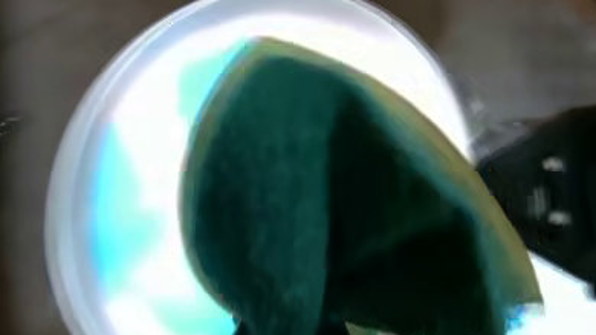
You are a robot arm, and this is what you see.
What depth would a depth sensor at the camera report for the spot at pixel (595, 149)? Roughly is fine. Approximately 175 millimetres.
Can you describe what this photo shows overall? A dark green item with a yellowish-tan edge, which looks like a bent scouring sponge, fills the middle of the view. Behind it is a round white plate with pale blue-green tints, and a black object shows at the right. The picture is quite blurry.
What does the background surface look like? It is a blurry, dark brownish-grey surface.
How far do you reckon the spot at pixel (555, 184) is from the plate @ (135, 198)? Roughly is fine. Approximately 164 millimetres.
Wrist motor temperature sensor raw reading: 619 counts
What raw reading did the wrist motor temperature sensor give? 619 counts
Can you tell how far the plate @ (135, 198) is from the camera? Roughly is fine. Approximately 200 millimetres.
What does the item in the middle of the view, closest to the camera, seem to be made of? It seems to be made of a soft, bendable material like sponge with a scouring layer.
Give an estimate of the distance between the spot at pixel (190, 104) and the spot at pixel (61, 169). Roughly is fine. Approximately 55 millimetres.
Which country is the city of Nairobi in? Nairobi is in Kenya.
